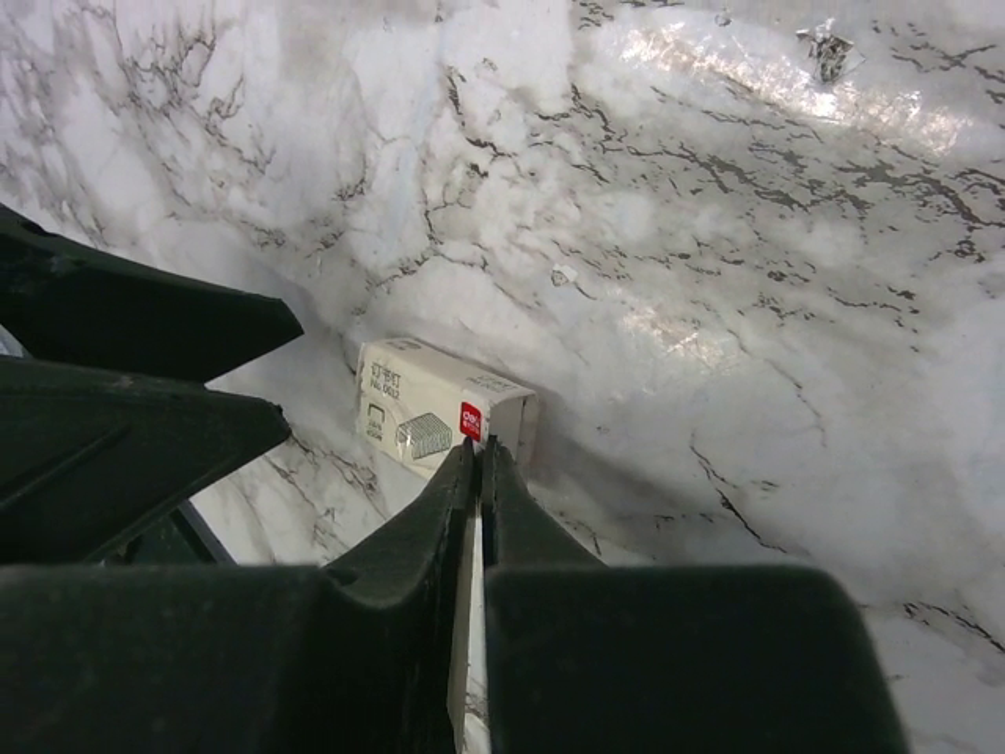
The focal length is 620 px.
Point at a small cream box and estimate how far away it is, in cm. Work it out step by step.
Position in the image: (432, 412)
Edges: (417, 474), (461, 359)
Span in the image = √((461 − 417)² + (474 − 359)²) = 123 px
True span ≈ 3.3 cm
Distance = focal length × true span ÷ span in the image = 620 × 3.3 ÷ 123 = 16.6 cm
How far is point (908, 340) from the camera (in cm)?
10.6
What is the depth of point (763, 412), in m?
0.125
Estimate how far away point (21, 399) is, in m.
0.132
